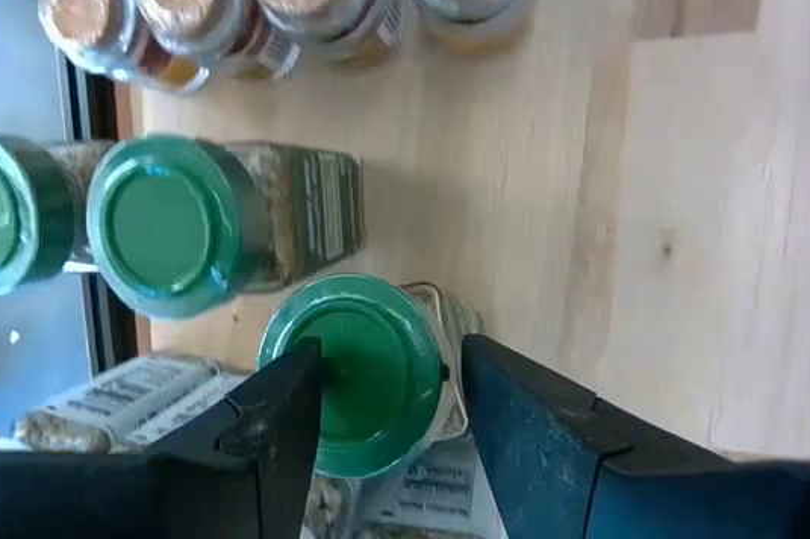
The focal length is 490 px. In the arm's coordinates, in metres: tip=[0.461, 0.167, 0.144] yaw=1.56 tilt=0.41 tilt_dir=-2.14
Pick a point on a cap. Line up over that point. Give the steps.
Cap: at (348, 309)
Spot straight below the gripper: (389, 356)
Gap right in the picture ≈ -0.007 m
Gap up in the picture ≈ 0.012 m
Picture right, in the arm's axes = (cos(yaw), sin(yaw)) = (cos(1.56), sin(1.56)) = (0.011, 1.000)
Picture up, in the arm's axes = (-sin(yaw), cos(yaw)) = (-1.000, 0.011)
Move = gap right × picture right + gap up × picture up = -0.007 × (0.011, 1.000) + 0.012 × (-1.000, 0.011) = (-0.012, -0.007) m
Target = tip + move = (0.461, 0.167) + (-0.012, -0.007) = (0.449, 0.160) m
Distance to move = √((-0.012)² + (-0.007)²) = 0.014 m
Already lined up (within 0.02 m)? 0.014 < 0.02, so yes
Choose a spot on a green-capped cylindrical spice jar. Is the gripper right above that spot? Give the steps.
Green-capped cylindrical spice jar: at (217, 220)
Spot straight below the gripper: (389, 356)
Gap right in the picture ≈ -0.038 m
Gap up in the picture ≈ 0.031 m
Picture right, in the arm's axes = (cos(yaw), sin(yaw)) = (cos(1.56), sin(1.56)) = (0.011, 1.000)
Picture up, in the arm's axes = (-sin(yaw), cos(yaw)) = (-1.000, 0.011)
Move = gap right × picture right + gap up × picture up = -0.038 × (0.011, 1.000) + 0.031 × (-1.000, 0.011) = (-0.031, -0.038) m
Target = tip + move = (0.461, 0.167) + (-0.031, -0.038) = (0.430, 0.129) m
Distance to move = √((-0.031)² + (-0.038)²) = 0.049 m
Lined up (within 0.02 m)? 0.049 ≥ 0.02, so no
